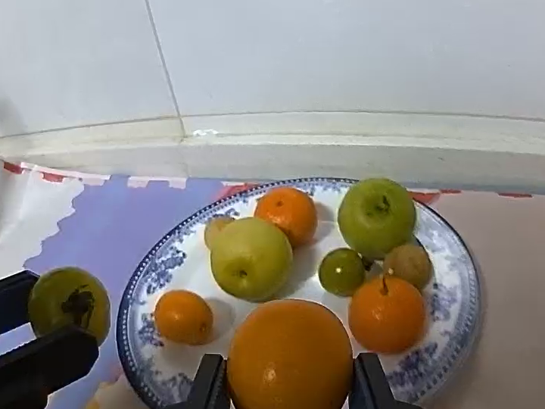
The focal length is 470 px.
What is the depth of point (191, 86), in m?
0.356
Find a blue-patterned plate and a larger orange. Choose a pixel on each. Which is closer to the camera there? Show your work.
Blue-patterned plate: at (158, 367), depth ≈ 24.5 cm
Larger orange: at (288, 354), depth ≈ 10.7 cm
Comparison: 10.7 < 24.5
Closer to the camera: larger orange
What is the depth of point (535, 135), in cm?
29.5
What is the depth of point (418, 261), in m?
0.258
